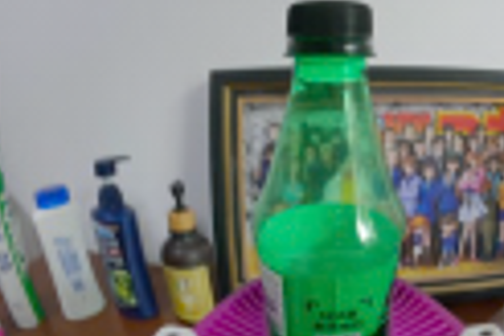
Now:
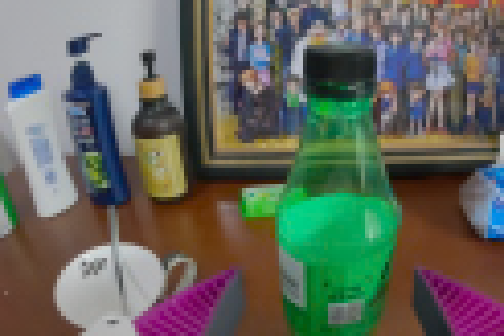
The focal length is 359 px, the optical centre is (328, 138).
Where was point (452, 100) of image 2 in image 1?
[485, 229]
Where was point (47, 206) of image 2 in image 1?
[74, 310]
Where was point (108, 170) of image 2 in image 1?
[136, 289]
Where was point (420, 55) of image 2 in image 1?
[453, 187]
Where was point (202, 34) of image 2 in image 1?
[232, 163]
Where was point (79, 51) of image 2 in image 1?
[108, 173]
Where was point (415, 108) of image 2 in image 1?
[448, 240]
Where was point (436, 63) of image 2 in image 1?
[469, 194]
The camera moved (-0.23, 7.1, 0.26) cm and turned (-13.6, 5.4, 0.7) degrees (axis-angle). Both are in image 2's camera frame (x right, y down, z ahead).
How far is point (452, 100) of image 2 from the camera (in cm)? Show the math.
In image 1: (485, 229)
Lens distortion: too large to triangulate
Estimated depth ≈ 52.4 cm
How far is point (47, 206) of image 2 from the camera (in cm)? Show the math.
In image 1: (74, 310)
Lens distortion: too large to triangulate
Estimated depth ≈ 40.0 cm
